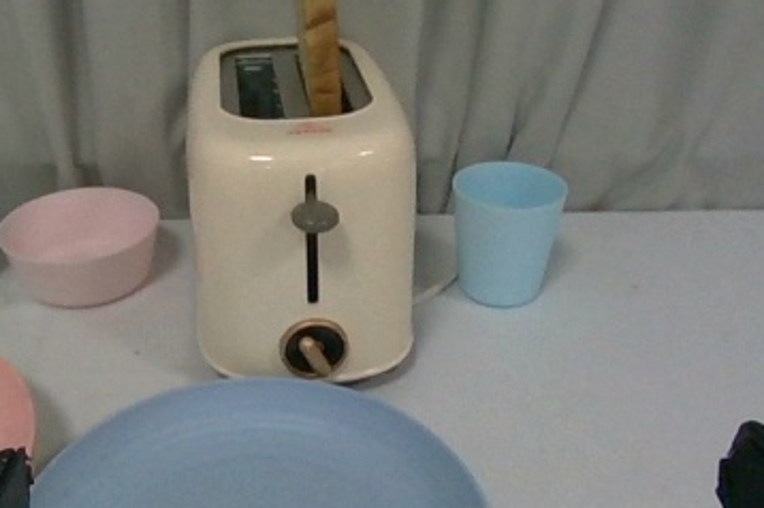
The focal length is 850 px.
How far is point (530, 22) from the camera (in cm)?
60.7
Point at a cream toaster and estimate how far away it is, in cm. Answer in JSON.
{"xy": [301, 195], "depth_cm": 45.0}
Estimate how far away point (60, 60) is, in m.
0.632
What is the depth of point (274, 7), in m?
0.604
